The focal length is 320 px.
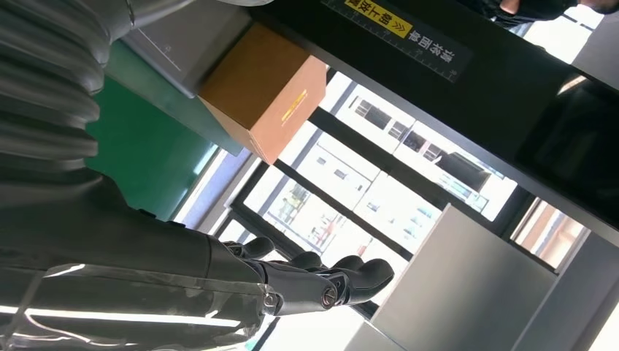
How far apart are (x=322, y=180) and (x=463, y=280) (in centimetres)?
148.0

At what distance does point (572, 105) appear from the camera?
37.6 cm

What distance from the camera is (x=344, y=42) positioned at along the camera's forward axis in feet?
1.40

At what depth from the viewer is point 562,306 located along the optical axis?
8.099 ft

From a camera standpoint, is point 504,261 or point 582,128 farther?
point 504,261

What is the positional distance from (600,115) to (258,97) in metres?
0.45

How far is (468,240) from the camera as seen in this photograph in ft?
8.73

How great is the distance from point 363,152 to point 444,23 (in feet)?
8.35

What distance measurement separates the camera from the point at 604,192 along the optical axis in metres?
0.36

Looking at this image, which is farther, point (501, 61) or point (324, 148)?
point (324, 148)

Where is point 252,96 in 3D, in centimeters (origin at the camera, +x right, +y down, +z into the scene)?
(-9.1, -13.5, 50.9)

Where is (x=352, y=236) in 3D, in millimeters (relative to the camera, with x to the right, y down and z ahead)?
(408, 524, 2899)

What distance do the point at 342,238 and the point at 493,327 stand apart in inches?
56.06

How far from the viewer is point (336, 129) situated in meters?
2.99

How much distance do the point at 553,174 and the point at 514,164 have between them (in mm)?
45

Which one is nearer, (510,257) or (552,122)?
(552,122)

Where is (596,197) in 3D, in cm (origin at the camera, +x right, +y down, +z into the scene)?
(33.7, 2.0, 36.4)

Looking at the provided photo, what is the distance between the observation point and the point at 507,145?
381 millimetres

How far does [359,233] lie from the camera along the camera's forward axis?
289.2 cm

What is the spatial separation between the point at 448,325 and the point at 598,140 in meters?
2.69

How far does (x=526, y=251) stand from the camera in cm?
257.9
